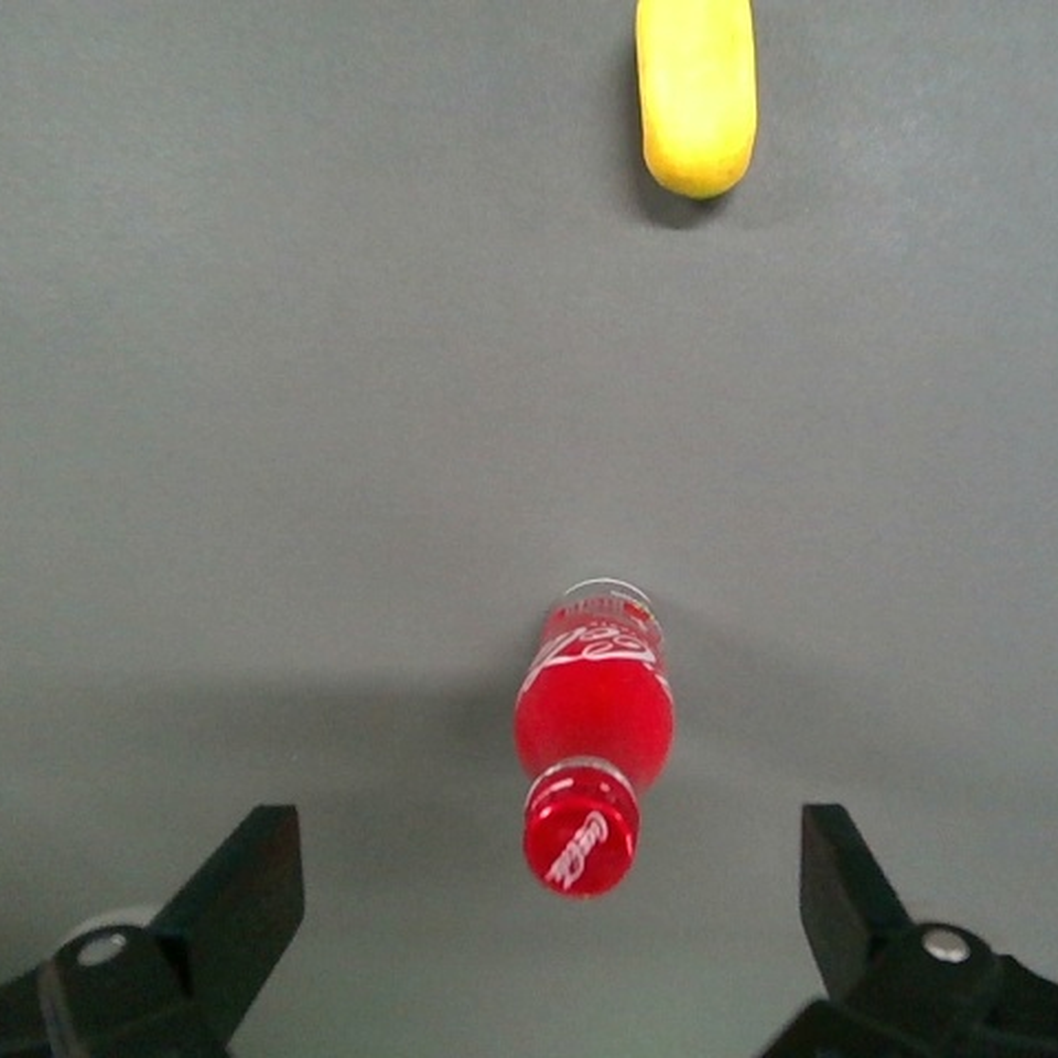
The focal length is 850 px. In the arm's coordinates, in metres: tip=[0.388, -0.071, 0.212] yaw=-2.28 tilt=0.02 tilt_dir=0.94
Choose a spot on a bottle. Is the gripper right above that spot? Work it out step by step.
Bottle: at (596, 695)
Going straight down, the gripper lands at: (576, 642)
Error right in the picture ≈ 0.007 m
Error up in the picture ≈ -0.008 m
Picture right, in the arm's axes = (cos(yaw), sin(yaw)) = (cos(-2.28), sin(-2.28)) = (-0.651, -0.759)
Picture up, in the arm's axes = (-sin(yaw), cos(yaw)) = (0.759, -0.651)
Move = error right · picture right + error up · picture up = 0.007 · (-0.651, -0.759) + (-0.008) · (0.759, -0.651) = (-0.011, 0.000) m
New position = tip + move = (0.388, -0.071) + (-0.011, 0.000) = (0.377, -0.071) m
Distance to move = √((-0.011)² + 0.000²) = 0.011 m
Lined up (within 0.02 m)? 0.011 < 0.02, so yes
